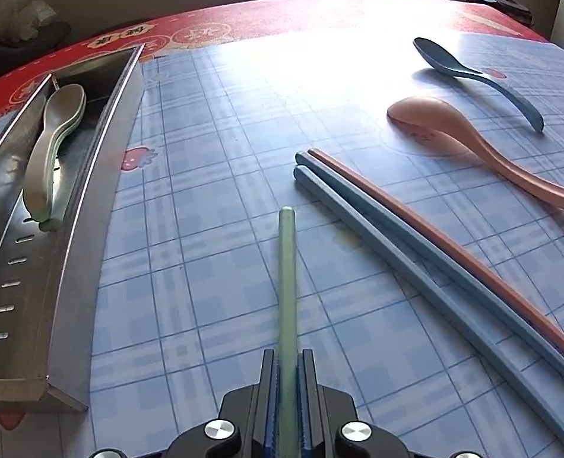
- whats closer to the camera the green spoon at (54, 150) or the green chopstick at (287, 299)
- Should be the green chopstick.
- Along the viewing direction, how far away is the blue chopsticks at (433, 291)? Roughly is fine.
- 0.14 metres or so.
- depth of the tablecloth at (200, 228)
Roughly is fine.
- I'd estimate 0.18 metres.
